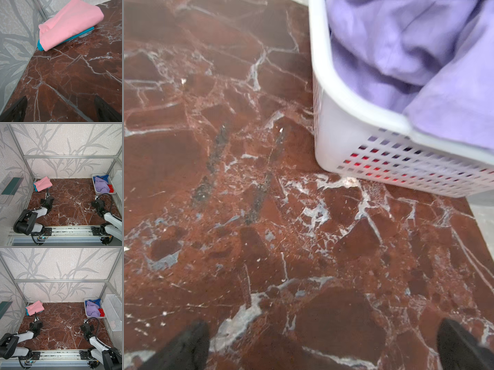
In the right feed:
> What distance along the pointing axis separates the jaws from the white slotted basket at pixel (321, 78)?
That'd be 8.6 cm.
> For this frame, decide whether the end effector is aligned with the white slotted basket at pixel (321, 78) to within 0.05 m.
Nope.
